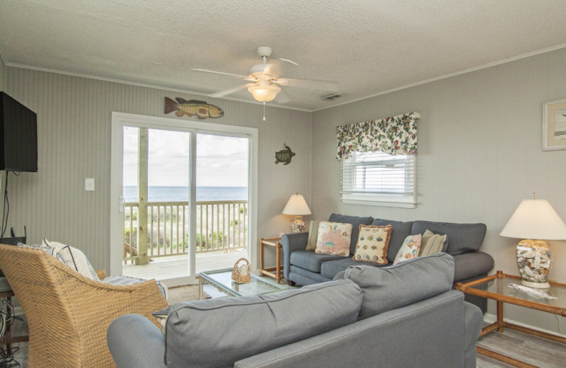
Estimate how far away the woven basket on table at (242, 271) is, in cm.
311.7
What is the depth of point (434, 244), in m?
3.154
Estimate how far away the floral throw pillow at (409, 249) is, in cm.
325.0
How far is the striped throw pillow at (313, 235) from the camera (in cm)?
431.2
